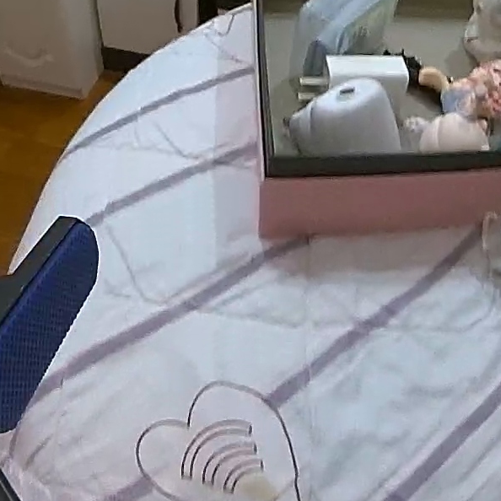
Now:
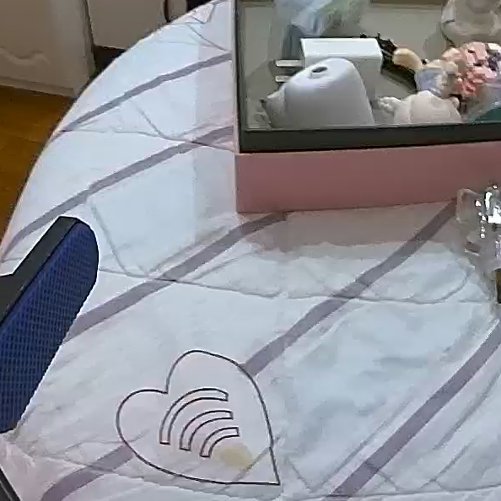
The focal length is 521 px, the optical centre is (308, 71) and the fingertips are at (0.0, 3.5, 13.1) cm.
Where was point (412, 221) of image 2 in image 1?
[438, 247]
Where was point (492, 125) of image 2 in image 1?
out of view
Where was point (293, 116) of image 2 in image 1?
[319, 139]
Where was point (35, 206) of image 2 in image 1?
[45, 220]
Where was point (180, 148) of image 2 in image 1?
[200, 167]
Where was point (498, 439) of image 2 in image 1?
out of view
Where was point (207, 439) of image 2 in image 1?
[230, 473]
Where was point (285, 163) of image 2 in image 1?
[311, 187]
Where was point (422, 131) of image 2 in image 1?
[451, 158]
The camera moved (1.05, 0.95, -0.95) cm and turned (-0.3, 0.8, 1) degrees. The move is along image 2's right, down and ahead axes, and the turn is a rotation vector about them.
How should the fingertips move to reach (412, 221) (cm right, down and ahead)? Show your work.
Match in image 1: (438, 247)
Lens distortion: too large to triangulate
Depth by eye ~ 27.0 cm
Right of the camera ~ 5.7 cm
Down from the camera ~ 8.2 cm
From the fingertips = (right, down, depth) - fingertips = (5.7, 8.2, 27.0) - (0.0, 3.5, 13.1) = (5.7, 4.7, 13.9) cm
Between the fingers? no
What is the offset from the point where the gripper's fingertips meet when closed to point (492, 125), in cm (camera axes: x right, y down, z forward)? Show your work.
Match in image 1: out of view, so can't triangulate
Depth by eye ~ 25.4 cm
Right of the camera ~ 9.4 cm
Down from the camera ~ 2.8 cm
From the fingertips = (right, down, depth) - fingertips = (9.4, 2.8, 25.4) - (0.0, 3.5, 13.1) = (9.4, -0.7, 12.3) cm
Between the fingers? no
